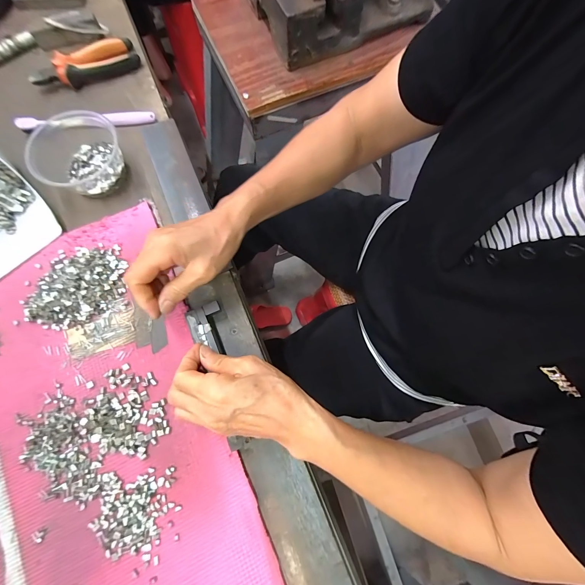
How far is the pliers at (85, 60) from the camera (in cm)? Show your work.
Edges: (28, 79), (136, 52)
True span parallel to the image plane ≈ 16.7 cm
Span in the image = √((136 − 28)² + (79 − 52)²) = 111 px
Focal length ≈ 280 px
Distance = focal length × true span / span in the image = 280 × 16.7 / 111 = 42.1 cm
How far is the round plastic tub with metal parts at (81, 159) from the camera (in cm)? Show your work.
Edges: (24, 158), (124, 159)
True span parallel to the image plane ≈ 12.9 cm
Span in the image = √((124 − 24)² + (159 − 158)²) = 100 px
Distance = focal length × true span / span in the image = 280 × 12.9 / 100 = 36.1 cm
